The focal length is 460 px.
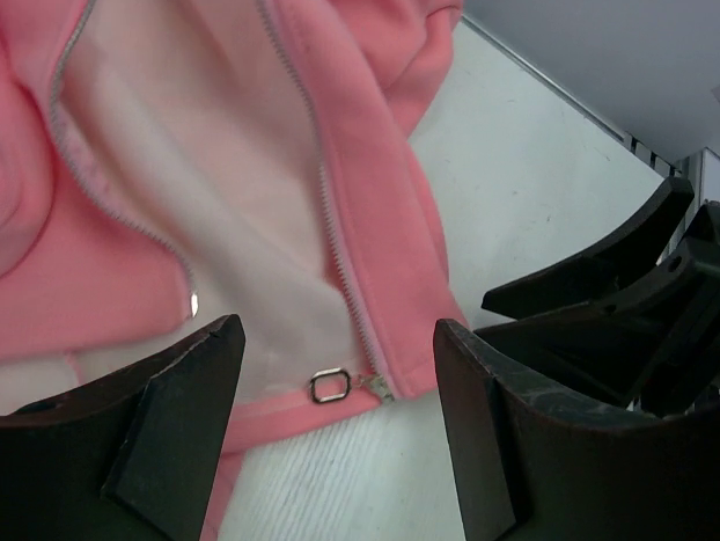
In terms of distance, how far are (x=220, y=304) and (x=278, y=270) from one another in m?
0.032

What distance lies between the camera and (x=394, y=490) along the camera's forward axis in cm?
25.4

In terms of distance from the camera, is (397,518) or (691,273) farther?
(397,518)

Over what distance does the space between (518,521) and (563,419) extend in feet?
0.067

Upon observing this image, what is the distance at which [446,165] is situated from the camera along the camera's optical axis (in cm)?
35.7

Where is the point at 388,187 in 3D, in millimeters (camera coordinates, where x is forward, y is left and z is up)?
(234, -14, 43)

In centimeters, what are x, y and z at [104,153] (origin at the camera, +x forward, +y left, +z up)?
(19.0, 10.8, 5.0)

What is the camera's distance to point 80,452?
0.206ft

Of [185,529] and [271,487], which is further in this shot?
[271,487]

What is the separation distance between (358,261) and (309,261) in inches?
1.00

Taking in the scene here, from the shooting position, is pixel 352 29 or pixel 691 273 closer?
pixel 691 273

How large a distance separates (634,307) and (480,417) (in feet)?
0.431

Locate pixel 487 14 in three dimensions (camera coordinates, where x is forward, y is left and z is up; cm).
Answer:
(47.2, -13.2, 26.5)

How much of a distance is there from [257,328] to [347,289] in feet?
0.165

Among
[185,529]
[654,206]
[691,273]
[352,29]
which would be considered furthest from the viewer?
[352,29]

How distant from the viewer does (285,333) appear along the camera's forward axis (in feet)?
0.744

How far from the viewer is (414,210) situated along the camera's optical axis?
0.786 feet

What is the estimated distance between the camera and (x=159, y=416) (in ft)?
0.288

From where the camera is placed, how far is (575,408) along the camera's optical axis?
0.076 m

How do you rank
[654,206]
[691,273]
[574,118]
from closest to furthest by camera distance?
[691,273], [654,206], [574,118]

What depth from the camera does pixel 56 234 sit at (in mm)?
184

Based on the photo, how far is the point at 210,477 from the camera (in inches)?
4.67
